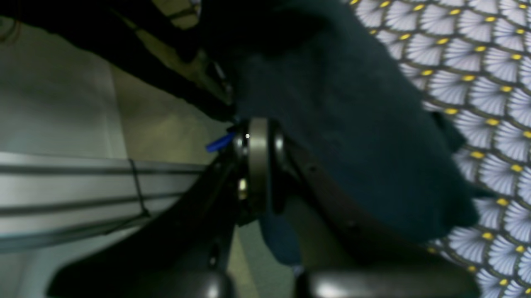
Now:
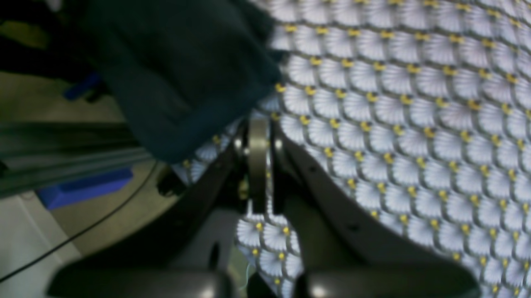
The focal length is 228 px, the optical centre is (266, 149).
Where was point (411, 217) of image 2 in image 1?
out of view
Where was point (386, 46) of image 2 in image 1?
out of view
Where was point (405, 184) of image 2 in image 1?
out of view
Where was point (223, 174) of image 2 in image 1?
on the gripper
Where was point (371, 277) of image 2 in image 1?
on the gripper
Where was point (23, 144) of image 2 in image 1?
[164, 185]
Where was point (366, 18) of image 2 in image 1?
out of view
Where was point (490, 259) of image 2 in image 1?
out of view
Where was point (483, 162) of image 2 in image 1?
out of view
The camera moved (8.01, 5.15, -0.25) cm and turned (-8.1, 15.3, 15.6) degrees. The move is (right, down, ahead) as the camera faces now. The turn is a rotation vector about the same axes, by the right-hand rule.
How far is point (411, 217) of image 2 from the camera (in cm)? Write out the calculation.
Match in image 1: out of view, so can't triangulate
Depth by eye ≈ 21.2 cm
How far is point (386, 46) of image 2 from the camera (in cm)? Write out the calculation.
Match in image 1: out of view, so can't triangulate
Depth by eye ≈ 19.5 cm
